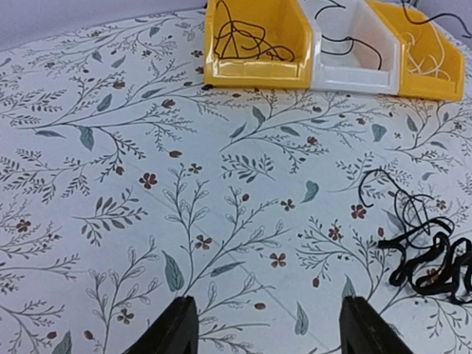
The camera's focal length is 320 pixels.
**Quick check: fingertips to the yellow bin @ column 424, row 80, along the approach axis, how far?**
13.1 in or so.

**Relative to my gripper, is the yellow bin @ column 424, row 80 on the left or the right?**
For the yellow bin @ column 424, row 80, it's right.

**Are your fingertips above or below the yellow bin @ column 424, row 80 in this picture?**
The fingertips appear below the yellow bin @ column 424, row 80 in the picture.

